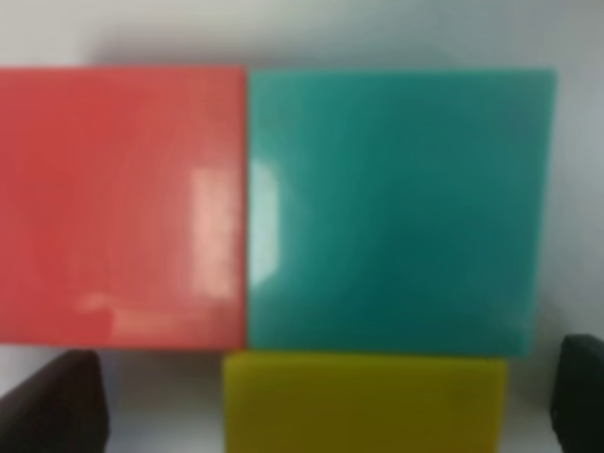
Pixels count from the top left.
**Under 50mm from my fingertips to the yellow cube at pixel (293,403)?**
yes

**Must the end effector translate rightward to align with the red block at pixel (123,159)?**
no

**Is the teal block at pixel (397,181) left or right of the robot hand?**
right

